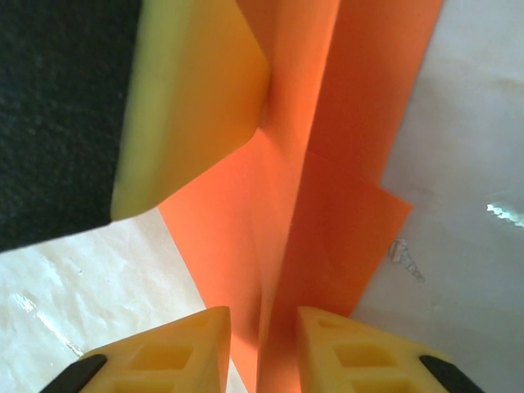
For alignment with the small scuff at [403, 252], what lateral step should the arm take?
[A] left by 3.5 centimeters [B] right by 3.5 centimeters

B

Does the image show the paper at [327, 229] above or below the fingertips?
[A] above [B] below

A

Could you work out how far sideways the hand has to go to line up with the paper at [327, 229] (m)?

right by 0.017 meters

